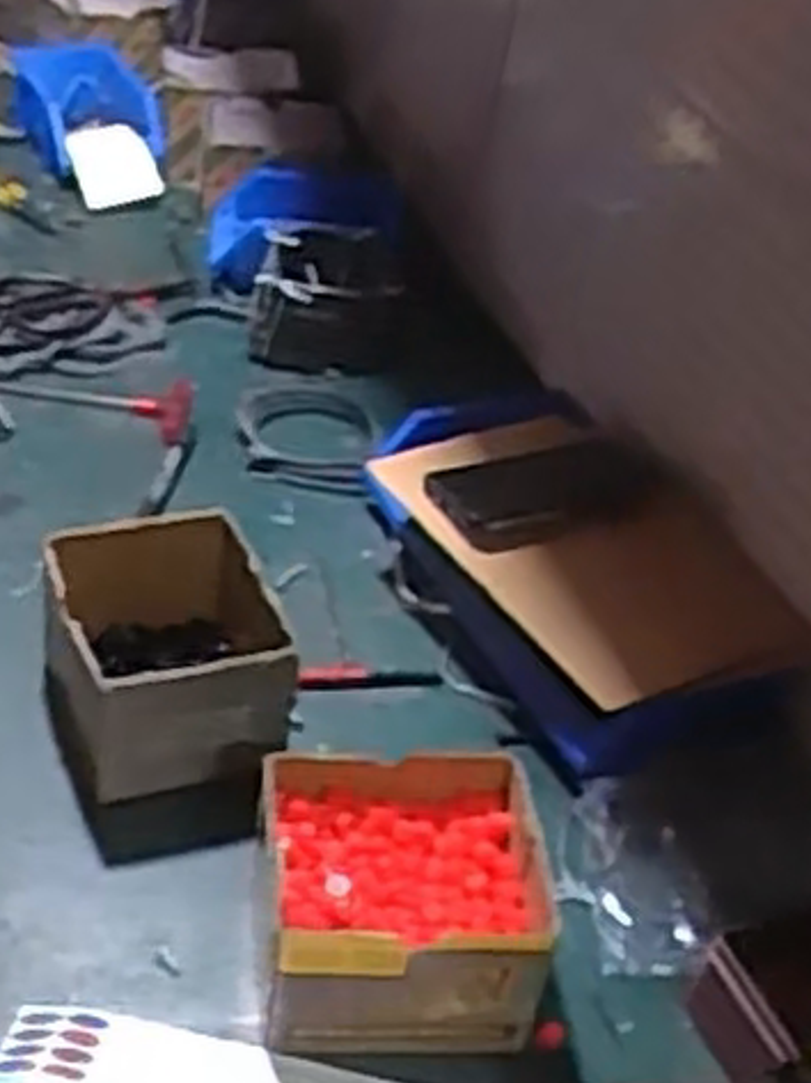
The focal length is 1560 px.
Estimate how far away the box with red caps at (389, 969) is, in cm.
87.2
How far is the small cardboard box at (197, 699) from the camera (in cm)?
100.5
